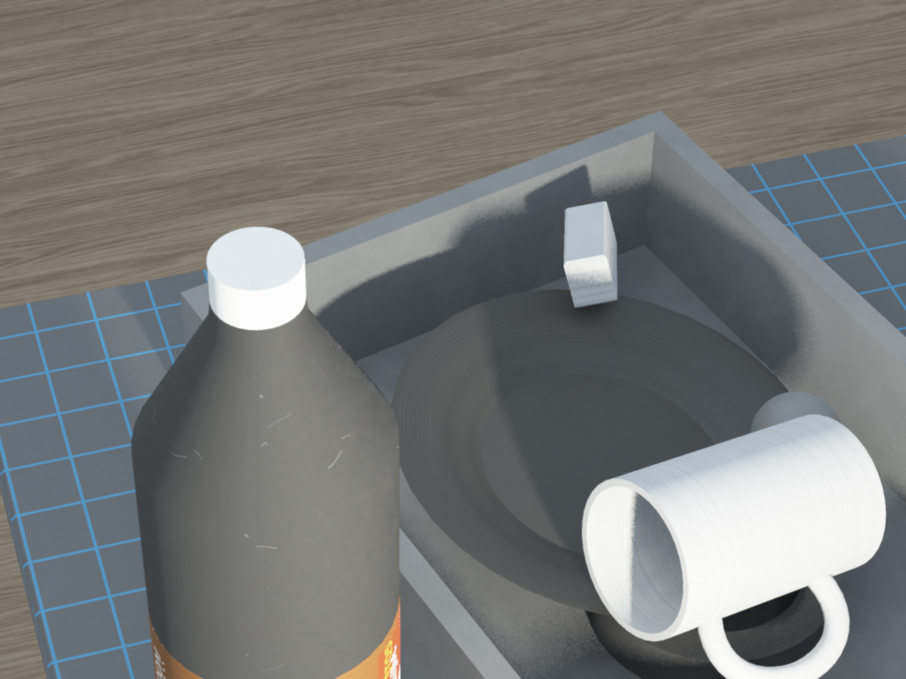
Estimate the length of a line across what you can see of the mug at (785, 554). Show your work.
True size ≈ 11.7 cm
Endpoints: (610, 612), (884, 522)
Apparent size = √((884 − 610)² + (612 − 522)²) = 288 px
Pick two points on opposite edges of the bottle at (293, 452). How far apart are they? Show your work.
True size ≈ 8.7 cm
Endpoints: (131, 453), (399, 452)
Apparent size = √((399 − 131)² + (453 − 452)²) = 268 px
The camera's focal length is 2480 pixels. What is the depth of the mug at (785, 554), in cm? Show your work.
Distance from the camera = focal length × true size / apparent size = 2480 × 11.7 / 288 = 100.8 cm
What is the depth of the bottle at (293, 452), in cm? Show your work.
Distance from the camera = focal length × true size / apparent size = 2480 × 8.7 / 268 = 80.5 cm
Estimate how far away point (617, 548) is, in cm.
100.3
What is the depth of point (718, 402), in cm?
111.0
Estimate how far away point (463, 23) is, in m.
2.880
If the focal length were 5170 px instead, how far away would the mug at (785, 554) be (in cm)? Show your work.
Distance from the camera = focal length × true size / apparent size = 5170 × 11.7 / 288 = 210.0 cm
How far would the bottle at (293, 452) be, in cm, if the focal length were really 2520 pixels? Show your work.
Distance from the camera = focal length × true size / apparent size = 2520 × 8.7 / 268 = 81.8 cm
